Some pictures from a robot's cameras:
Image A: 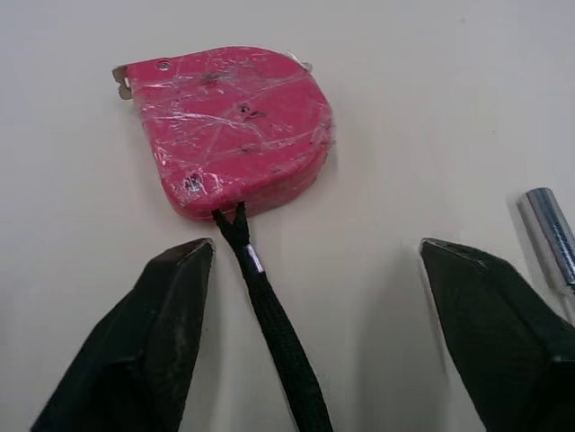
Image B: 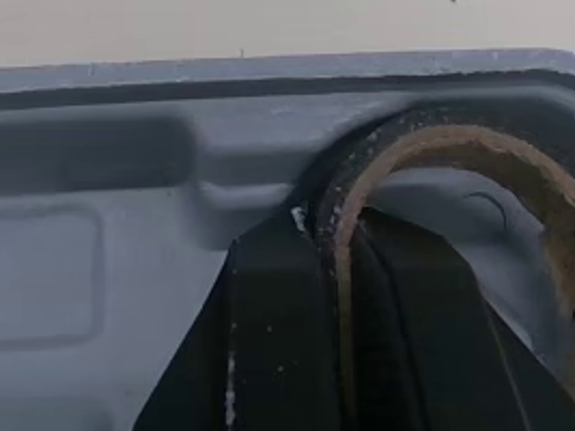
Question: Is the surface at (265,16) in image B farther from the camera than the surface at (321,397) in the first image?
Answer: Yes

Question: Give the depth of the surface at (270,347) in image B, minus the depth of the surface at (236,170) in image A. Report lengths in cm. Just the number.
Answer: -2.9

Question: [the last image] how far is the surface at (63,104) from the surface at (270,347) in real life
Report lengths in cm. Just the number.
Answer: 4.9

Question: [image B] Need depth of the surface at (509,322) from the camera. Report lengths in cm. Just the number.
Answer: 10.9

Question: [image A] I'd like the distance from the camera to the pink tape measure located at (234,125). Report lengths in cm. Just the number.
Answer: 10.4

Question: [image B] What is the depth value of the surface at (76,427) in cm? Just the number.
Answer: 10.0

